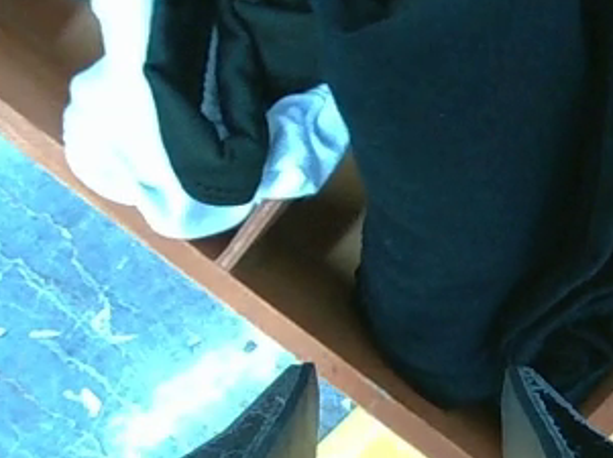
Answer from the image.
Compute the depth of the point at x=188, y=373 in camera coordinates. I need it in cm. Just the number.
23.2
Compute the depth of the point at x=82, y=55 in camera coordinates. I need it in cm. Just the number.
21.1
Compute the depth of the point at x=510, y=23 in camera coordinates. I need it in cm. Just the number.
11.5
